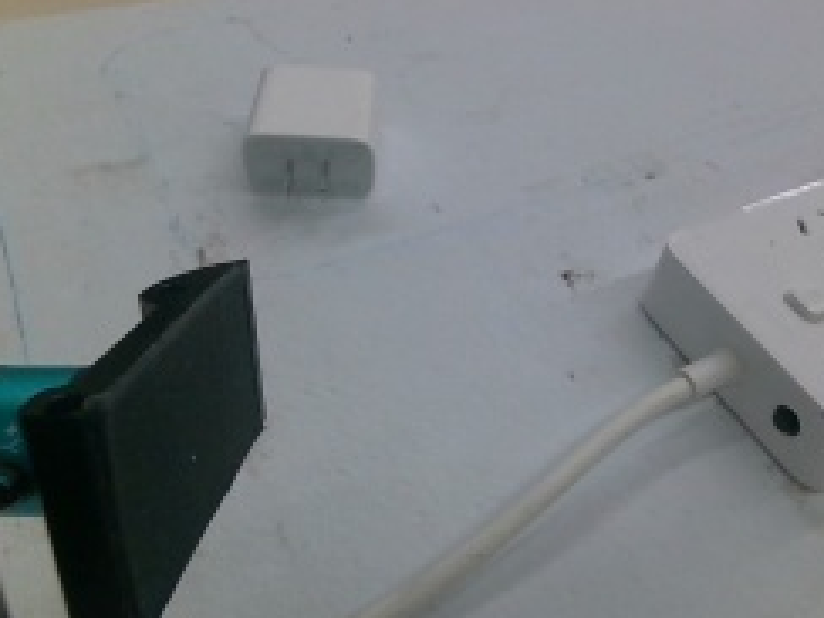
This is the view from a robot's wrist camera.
- I'm wondering whether the white plug adapter at (309, 150) is less wide than 2 centimetres. True or false?
- false
